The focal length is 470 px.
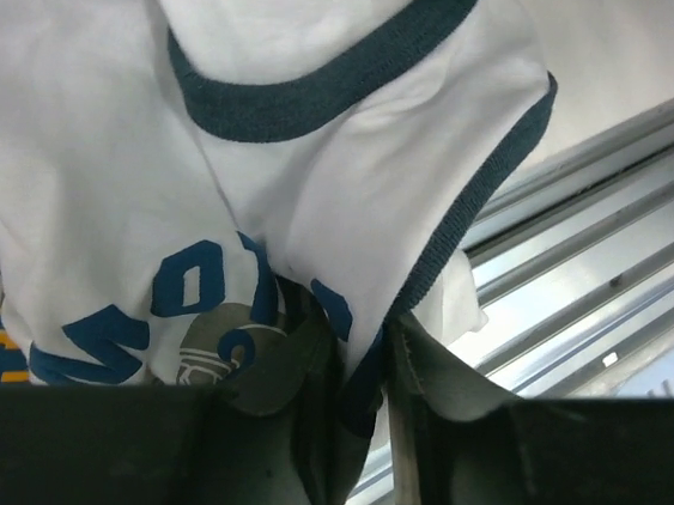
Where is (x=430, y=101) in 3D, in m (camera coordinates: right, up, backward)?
(0.029, 0.047, -0.144)

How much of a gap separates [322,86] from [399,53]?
27mm

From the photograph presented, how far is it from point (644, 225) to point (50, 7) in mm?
266

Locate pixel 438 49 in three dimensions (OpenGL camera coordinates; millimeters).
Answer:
(33, 66, -149)

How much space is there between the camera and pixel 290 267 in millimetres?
137

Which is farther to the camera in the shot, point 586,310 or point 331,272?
point 586,310

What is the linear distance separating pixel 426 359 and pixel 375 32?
10.4 centimetres

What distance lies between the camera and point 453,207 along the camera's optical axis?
0.12 metres

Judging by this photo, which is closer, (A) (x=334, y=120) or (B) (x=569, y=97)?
(A) (x=334, y=120)

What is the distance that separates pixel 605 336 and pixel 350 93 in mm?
181

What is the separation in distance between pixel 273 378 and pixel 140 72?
10.4 cm

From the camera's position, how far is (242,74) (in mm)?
138

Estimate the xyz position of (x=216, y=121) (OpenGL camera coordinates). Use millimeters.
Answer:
(-35, 38, -137)

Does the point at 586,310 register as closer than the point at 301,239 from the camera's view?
No

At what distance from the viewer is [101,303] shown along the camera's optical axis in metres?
0.13

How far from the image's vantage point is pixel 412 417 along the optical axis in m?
0.07

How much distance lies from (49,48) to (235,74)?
0.05m

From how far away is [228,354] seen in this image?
0.417ft

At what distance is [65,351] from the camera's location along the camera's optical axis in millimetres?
127

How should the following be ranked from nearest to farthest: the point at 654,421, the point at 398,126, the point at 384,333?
the point at 654,421 < the point at 384,333 < the point at 398,126

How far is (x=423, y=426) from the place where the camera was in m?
0.06

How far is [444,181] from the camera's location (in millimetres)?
123

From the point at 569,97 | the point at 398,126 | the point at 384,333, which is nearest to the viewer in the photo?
the point at 384,333
